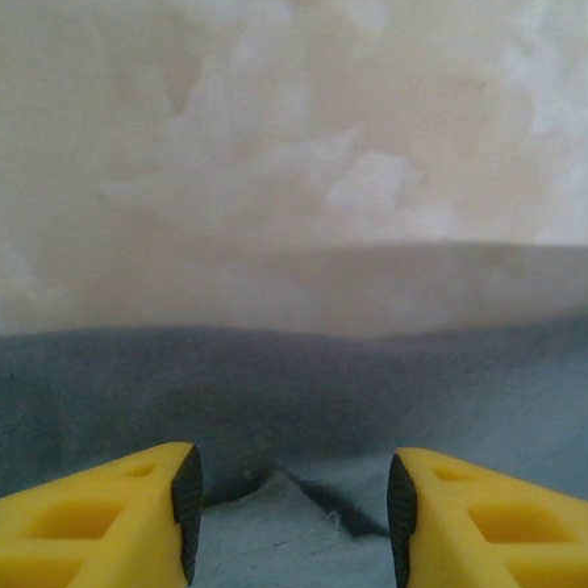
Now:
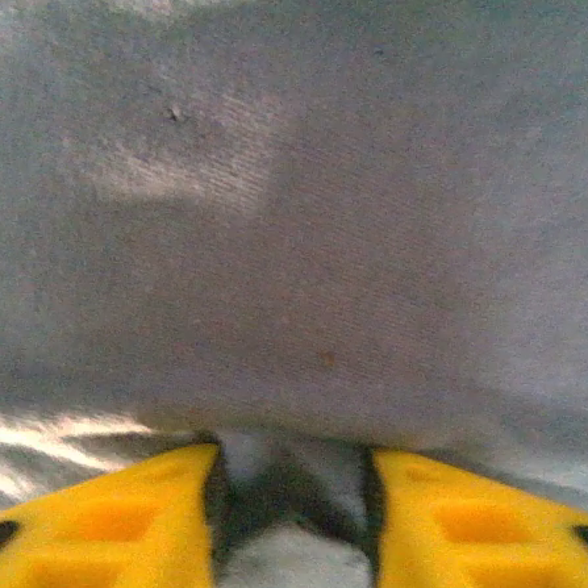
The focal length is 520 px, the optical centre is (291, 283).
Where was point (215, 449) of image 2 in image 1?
on the gripper
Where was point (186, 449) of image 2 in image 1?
on the gripper
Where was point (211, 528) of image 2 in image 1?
on the gripper
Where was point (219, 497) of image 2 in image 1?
on the gripper
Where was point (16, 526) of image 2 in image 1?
on the gripper
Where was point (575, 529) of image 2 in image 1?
on the gripper
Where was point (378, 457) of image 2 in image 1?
on the gripper
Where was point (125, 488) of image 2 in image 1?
on the gripper
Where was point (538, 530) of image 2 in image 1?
on the gripper
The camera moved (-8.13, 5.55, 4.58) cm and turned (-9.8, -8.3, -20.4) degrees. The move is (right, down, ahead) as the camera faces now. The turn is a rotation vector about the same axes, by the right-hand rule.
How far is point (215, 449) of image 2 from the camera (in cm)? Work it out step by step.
Same point in image 1: it moves with the camera, so can't triangulate
Estimated depth ≈ 8.6 cm
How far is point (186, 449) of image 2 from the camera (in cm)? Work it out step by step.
Same point in image 1: it moves with the camera, so can't triangulate
Estimated depth ≈ 8.8 cm
